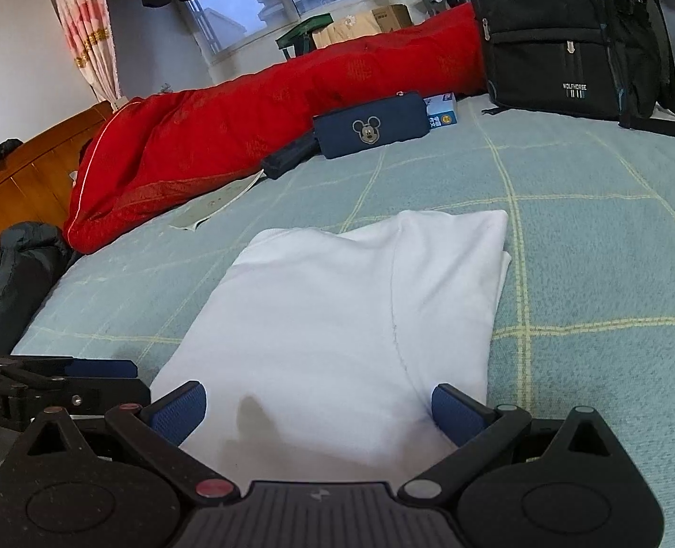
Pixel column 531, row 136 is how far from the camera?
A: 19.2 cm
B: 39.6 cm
B

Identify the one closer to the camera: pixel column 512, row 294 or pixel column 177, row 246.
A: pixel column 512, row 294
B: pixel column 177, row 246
A

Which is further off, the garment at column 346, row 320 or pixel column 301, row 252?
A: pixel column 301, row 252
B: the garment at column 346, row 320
A

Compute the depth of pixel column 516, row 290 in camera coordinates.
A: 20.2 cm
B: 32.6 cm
A

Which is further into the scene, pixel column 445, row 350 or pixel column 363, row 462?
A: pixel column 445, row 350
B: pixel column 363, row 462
A

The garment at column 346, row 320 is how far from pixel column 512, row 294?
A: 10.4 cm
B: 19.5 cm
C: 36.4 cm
A

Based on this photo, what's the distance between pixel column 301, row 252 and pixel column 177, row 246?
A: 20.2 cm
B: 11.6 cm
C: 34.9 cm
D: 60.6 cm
C

